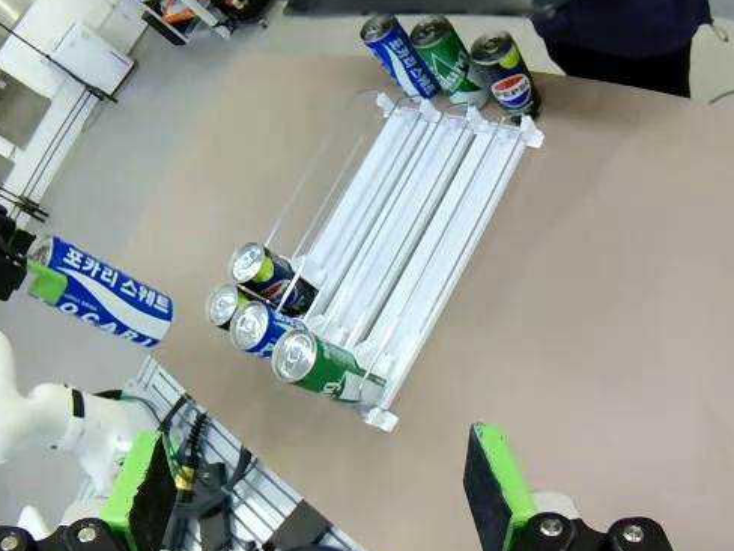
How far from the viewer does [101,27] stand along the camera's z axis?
3.745 metres

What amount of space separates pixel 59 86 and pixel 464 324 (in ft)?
14.099

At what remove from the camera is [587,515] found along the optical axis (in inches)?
17.17

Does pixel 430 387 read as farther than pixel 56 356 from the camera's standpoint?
No

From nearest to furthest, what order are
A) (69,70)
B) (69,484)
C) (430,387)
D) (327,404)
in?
1. (430,387)
2. (327,404)
3. (69,484)
4. (69,70)

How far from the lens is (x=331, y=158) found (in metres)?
0.783

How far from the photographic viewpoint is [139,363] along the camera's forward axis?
2305 mm

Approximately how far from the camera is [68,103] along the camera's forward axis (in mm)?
3788

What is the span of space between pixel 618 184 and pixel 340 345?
0.361 m

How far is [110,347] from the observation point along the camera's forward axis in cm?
250.3

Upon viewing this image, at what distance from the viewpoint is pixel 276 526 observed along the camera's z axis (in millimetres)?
766

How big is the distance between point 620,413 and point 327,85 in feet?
2.176

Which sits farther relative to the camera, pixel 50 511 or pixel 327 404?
pixel 50 511

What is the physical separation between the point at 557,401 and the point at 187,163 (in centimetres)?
80.7

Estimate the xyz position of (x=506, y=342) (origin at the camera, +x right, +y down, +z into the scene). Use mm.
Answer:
(142, 68, 545)

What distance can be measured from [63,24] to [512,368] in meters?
4.401

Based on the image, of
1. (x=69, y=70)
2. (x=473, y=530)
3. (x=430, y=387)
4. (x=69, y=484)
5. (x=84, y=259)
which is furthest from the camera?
(x=69, y=70)

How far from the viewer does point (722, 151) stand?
483 millimetres

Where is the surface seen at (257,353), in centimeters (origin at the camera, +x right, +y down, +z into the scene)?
(-10.8, 7.8, 53.7)

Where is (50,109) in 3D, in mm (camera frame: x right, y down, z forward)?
(-2499, -1326, 3705)

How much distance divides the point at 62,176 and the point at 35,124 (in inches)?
20.68

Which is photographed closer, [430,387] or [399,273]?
[430,387]

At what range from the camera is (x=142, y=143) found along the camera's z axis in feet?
10.119
